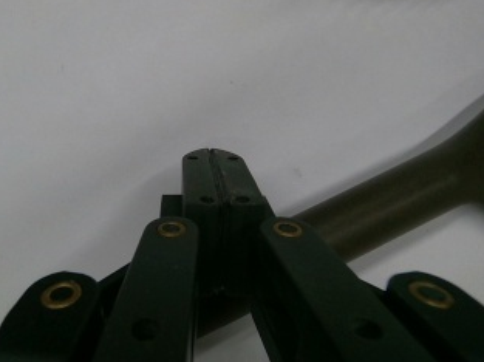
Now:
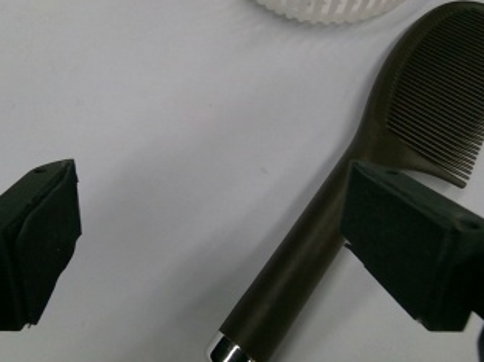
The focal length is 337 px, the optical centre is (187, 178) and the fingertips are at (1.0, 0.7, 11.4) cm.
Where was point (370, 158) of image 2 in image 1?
[457, 176]
